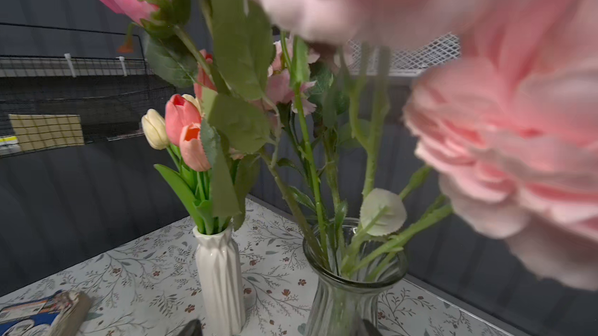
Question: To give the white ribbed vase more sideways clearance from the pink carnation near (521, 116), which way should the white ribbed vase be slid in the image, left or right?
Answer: Left.

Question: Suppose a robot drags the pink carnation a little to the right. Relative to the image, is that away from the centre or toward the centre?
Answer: Away from the centre.

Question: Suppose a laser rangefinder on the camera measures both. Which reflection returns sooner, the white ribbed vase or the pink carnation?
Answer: The pink carnation.

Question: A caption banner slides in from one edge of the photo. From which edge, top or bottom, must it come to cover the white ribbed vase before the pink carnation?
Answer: Bottom.

